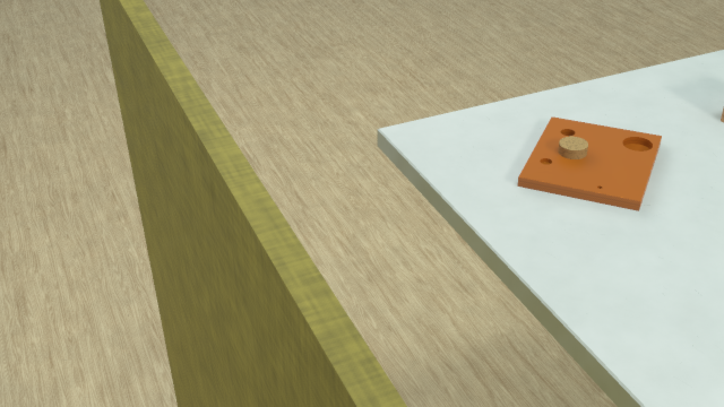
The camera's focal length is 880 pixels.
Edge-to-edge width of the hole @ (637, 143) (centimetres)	3.7cm
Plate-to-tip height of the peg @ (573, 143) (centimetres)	1.3cm
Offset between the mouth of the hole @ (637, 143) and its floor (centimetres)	1.0cm
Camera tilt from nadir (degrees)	57°
